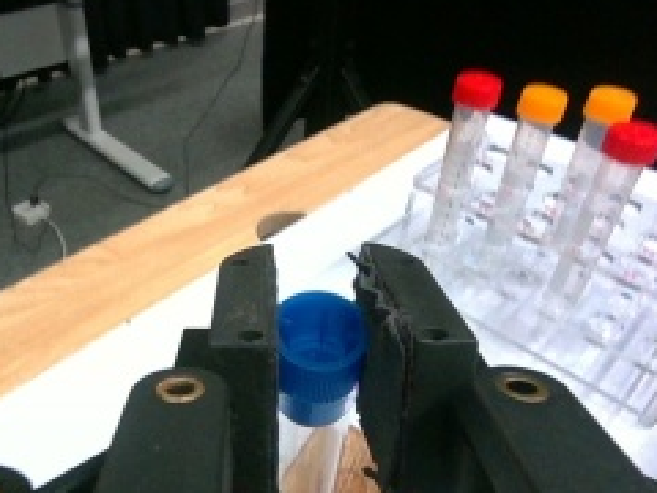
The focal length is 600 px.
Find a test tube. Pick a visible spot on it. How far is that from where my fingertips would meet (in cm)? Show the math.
Where the fingertips would meet: at (310, 317), depth ≈ 11.4 cm
Test tube: at (474, 94), depth ≈ 28.0 cm
Forward = object depth - fingertip depth = 28.0 - 11.4 = 16.6 cm
Right of the fingertips ≈ 9.2 cm
Down from the fingertips ≈ -9.4 cm
Distance = √(forward² + right² + down²) = √(16.6² + 9.2² + (-9.4)²) = 21.2 cm
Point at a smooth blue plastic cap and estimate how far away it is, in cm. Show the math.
Location: (321, 324)
Edges: (323, 294), (323, 425)
Size in the image = 425 - 294 = 131 px
Actual size ≈ 2.0 cm
Depth = focal length · actual size / size in the image = 600 · 2.0 / 131 = 9.2 cm
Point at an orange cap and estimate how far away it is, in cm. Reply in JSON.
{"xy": [543, 99], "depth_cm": 28.4}
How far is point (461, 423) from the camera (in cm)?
7.3
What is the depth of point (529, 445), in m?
0.060
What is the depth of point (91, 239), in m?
1.422
